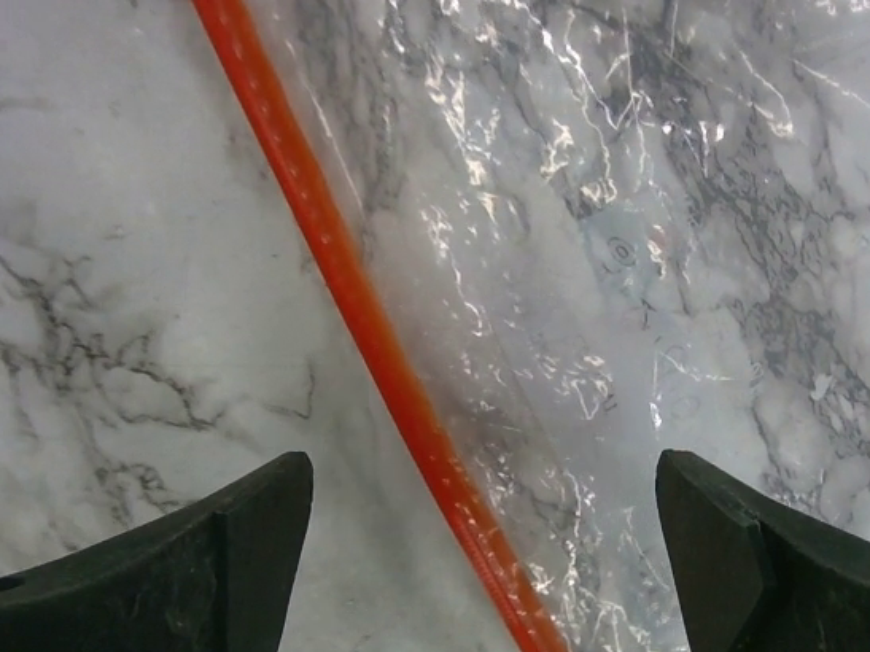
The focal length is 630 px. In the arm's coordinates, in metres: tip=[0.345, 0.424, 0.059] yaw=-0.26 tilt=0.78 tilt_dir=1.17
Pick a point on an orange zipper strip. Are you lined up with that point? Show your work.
Orange zipper strip: at (482, 528)
Going straight down, the gripper lands at: (470, 433)
Gap right in the image: about 0.003 m
Gap up in the image: about -0.027 m
Image right, in the arm's axes = (cos(yaw), sin(yaw)) = (cos(-0.26), sin(-0.26)) = (0.966, -0.257)
Image up, in the arm's axes = (-sin(yaw), cos(yaw)) = (0.257, 0.966)
Move = gap right * image right + gap up * image up = 0.003 * (0.966, -0.257) + (-0.027) * (0.257, 0.966) = (-0.004, -0.027) m
Goal = tip + move = (0.345, 0.424) + (-0.004, -0.027) = (0.341, 0.397) m
Distance to move = sqrt((-0.004)^2 + (-0.027)^2) = 0.027 m
Lined up (within 0.02 m)? 0.027 >= 0.02, so no
